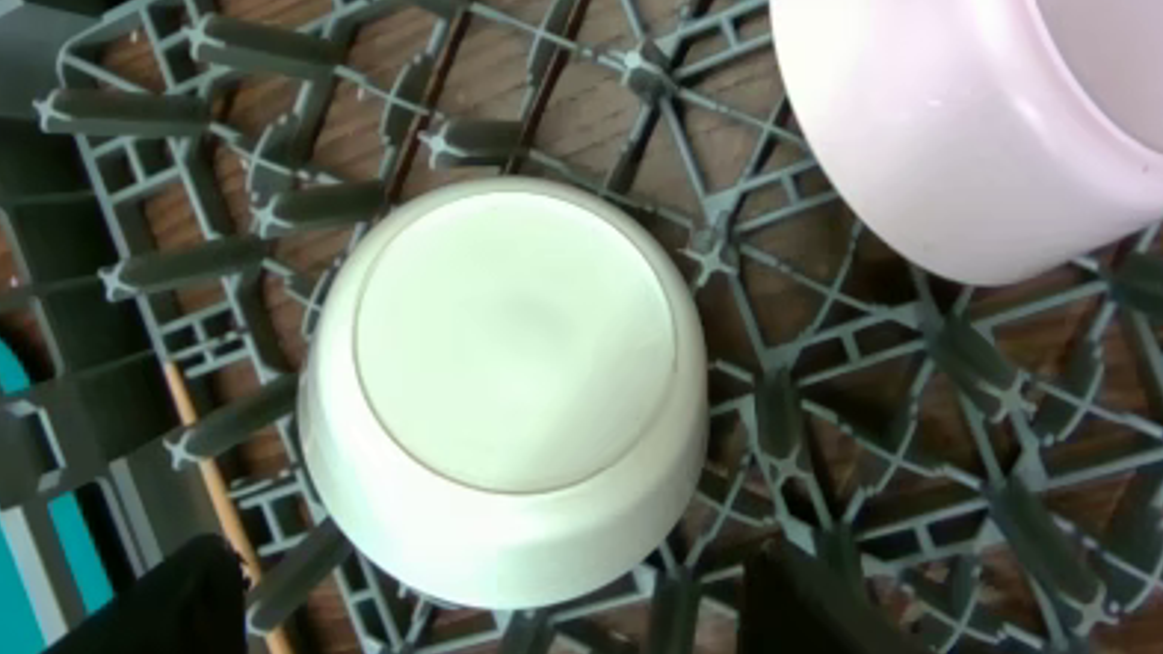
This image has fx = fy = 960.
Test: the white bowl at (507, 359) width greater than 24cm? Yes or no?
No
